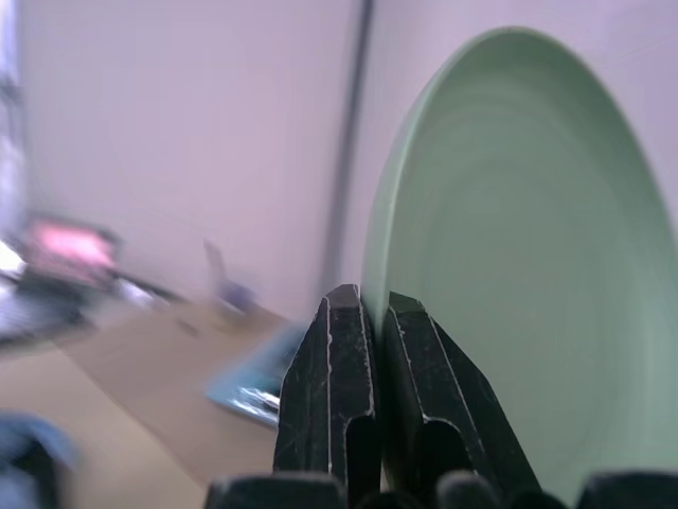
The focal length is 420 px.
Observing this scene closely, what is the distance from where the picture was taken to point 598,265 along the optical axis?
0.177 m

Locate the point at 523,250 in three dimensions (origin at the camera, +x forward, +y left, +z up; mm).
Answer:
(150, -67, 2)

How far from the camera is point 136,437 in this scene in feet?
1.654

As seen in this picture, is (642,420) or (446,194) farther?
(642,420)

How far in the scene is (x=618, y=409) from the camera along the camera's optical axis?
168 millimetres

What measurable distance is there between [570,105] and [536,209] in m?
0.044

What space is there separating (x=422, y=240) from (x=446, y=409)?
0.066m

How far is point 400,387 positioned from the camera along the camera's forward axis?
2.60 inches

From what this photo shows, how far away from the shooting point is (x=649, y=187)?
180 mm

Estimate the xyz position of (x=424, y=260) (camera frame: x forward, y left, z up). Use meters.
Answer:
(0.120, -0.025, -0.002)

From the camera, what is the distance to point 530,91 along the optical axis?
0.150 m

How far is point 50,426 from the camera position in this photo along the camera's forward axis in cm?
48.0

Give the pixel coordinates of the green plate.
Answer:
[530,244]

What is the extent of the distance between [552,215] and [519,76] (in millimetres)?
53

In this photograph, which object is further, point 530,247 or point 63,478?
point 63,478

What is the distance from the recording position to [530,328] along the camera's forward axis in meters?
0.148
